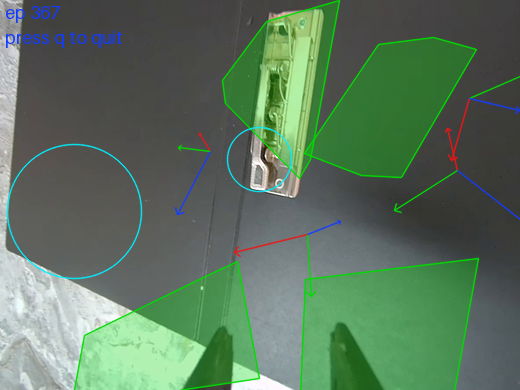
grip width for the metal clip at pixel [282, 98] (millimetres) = 33
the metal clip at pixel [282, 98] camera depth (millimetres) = 173
